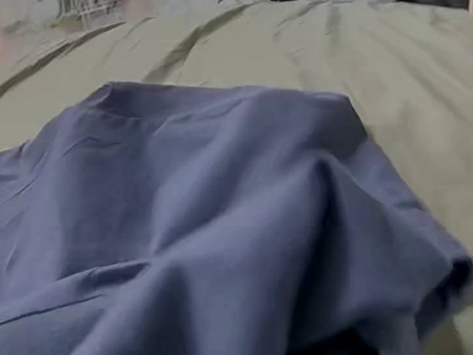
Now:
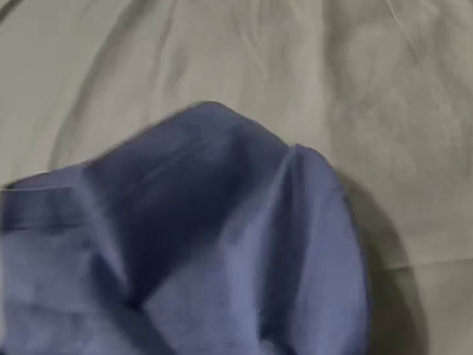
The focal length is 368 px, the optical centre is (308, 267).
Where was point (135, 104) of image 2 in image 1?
hidden
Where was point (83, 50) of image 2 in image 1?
hidden
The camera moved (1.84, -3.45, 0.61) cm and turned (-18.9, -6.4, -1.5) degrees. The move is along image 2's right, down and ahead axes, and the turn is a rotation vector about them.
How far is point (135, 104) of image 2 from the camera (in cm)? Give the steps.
In image 1: hidden, so can't triangulate
Depth by eye ≈ 17.9 cm
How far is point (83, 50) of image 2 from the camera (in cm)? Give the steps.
In image 1: hidden, so can't triangulate
Depth by eye ≈ 21.2 cm
